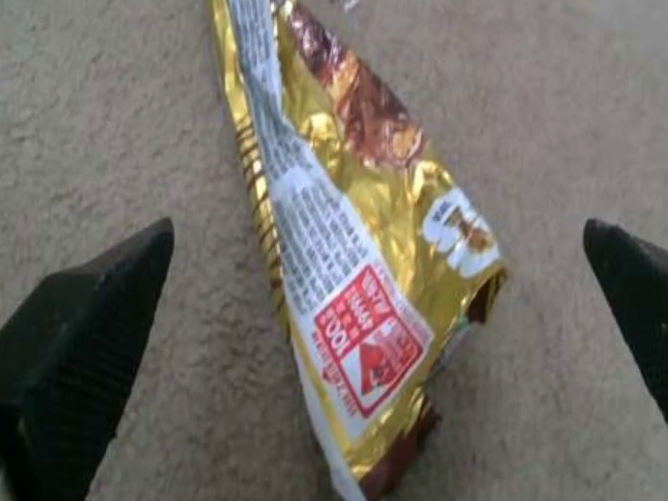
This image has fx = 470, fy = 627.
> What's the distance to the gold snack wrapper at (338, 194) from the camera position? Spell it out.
Seven inches
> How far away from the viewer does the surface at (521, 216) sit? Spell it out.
Eight inches
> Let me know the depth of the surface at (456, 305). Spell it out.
Six inches
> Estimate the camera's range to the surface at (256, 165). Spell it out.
Six inches
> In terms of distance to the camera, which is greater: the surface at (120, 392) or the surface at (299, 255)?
The surface at (299, 255)
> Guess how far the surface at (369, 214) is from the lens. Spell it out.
Six inches
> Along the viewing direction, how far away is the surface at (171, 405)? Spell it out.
Six inches
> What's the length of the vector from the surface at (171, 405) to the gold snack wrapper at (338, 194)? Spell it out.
Three inches
